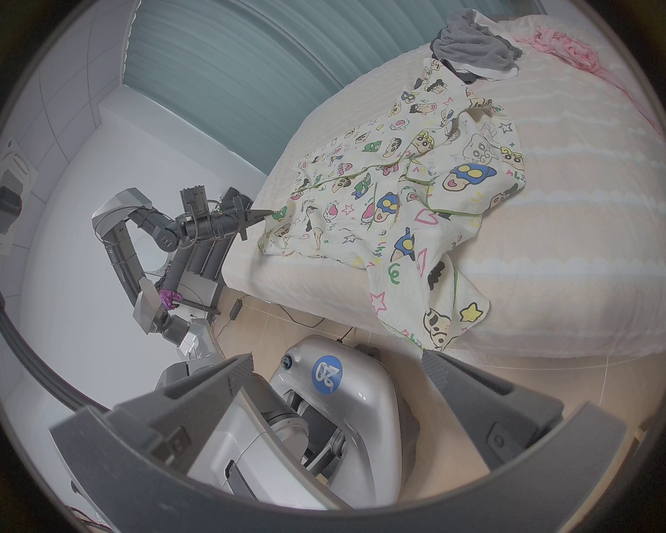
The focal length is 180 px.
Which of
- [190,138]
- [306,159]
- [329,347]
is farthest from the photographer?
[190,138]

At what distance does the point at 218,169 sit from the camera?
1883mm

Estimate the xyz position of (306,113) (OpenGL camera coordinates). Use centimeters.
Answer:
(-25.1, 149.9, -142.5)

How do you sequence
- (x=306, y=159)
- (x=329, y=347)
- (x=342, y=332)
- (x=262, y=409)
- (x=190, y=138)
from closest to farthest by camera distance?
(x=262, y=409) → (x=329, y=347) → (x=306, y=159) → (x=342, y=332) → (x=190, y=138)

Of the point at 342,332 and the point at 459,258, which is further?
the point at 342,332

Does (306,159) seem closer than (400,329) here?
No

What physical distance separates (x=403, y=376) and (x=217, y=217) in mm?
660

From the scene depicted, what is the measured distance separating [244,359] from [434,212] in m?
0.207

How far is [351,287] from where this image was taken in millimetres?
258

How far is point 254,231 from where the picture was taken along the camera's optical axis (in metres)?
0.667

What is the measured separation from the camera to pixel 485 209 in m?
0.147

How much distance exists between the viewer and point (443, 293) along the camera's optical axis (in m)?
0.149

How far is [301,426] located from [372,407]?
0.497 ft

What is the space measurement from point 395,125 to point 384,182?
18.2 centimetres

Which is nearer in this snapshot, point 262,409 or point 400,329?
point 400,329

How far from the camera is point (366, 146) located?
36.0 cm

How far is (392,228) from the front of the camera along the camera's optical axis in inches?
8.52

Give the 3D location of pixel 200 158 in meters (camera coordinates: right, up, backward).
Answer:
(-1.626, 1.340, -1.691)

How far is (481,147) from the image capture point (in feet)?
0.506

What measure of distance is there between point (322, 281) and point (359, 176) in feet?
0.704

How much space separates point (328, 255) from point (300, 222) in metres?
0.179

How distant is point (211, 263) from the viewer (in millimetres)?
1962

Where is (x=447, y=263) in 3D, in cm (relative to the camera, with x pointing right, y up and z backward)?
(11.3, 0.3, -15.7)
